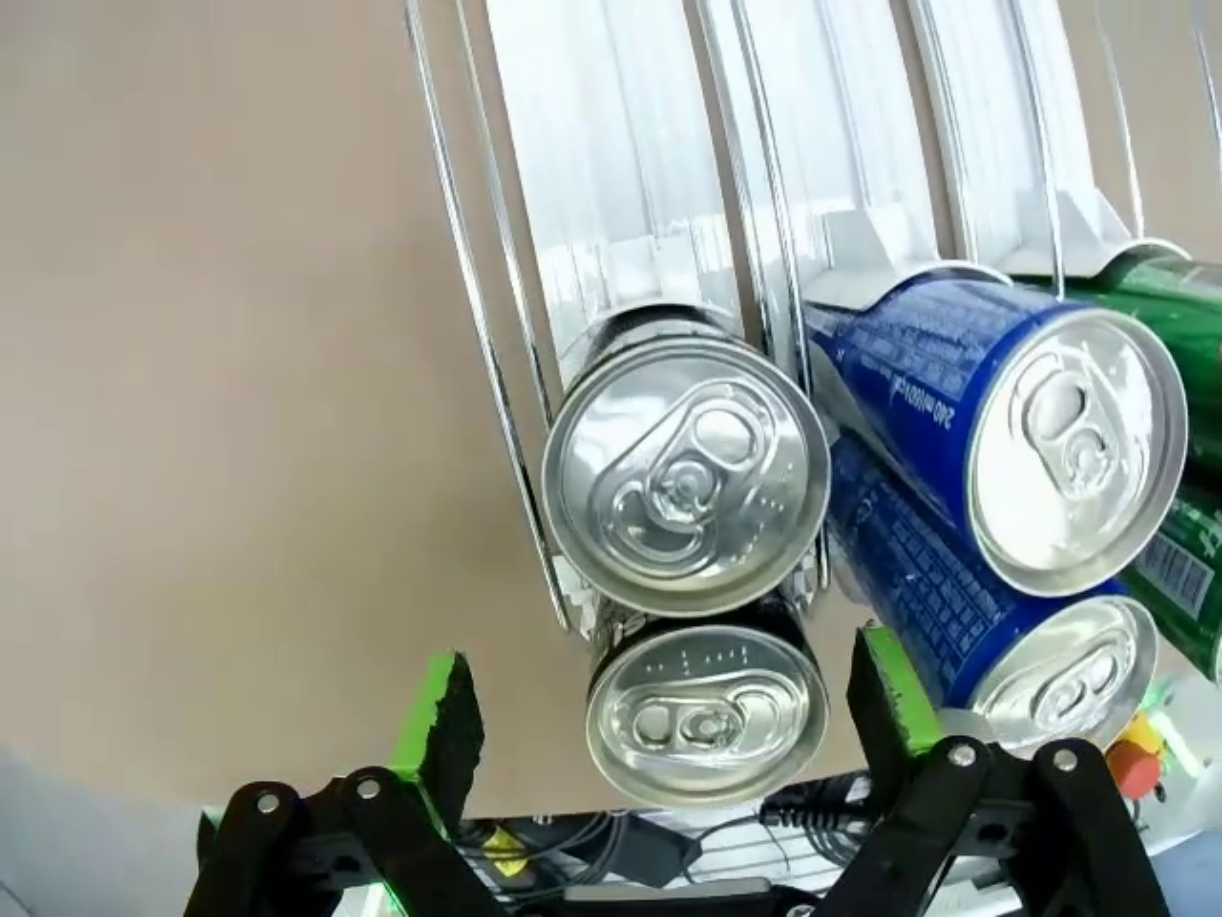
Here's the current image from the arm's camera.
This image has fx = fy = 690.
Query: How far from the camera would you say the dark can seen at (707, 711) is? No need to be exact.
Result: 14cm
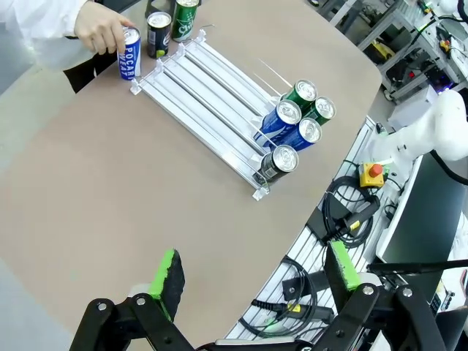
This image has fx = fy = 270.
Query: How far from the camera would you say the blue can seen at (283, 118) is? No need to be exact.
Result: 47cm
